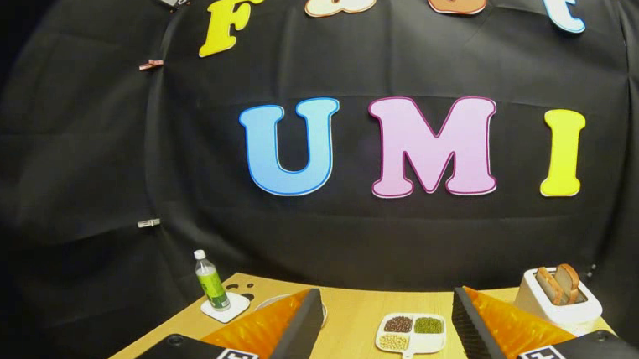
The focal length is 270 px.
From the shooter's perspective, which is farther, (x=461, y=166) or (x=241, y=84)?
(x=241, y=84)

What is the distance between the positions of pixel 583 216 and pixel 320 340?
2.982 feet

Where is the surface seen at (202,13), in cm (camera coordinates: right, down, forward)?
(-58.4, -81.0, 91.5)

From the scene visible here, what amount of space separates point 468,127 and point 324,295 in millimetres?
710

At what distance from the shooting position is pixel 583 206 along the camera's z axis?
0.575 metres

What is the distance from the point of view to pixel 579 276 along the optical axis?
1.940ft

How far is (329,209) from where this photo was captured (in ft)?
2.698

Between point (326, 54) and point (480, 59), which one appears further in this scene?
point (326, 54)

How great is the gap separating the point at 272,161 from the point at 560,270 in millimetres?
816

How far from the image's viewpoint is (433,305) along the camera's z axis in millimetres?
616

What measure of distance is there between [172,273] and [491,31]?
1576 millimetres

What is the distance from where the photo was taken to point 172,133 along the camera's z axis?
3.272ft

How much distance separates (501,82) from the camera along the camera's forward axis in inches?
24.77

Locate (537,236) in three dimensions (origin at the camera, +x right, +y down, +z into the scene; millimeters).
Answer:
(658, 206, 633)

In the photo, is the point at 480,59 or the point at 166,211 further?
the point at 166,211

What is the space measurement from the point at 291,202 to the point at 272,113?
0.324 m

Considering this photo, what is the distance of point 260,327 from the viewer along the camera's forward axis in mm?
106

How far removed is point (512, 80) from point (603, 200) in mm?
575

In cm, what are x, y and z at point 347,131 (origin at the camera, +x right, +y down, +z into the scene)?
(7.7, -15.9, 77.8)

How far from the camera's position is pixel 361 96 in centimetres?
75.6

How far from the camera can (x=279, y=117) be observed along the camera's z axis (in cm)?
83.7
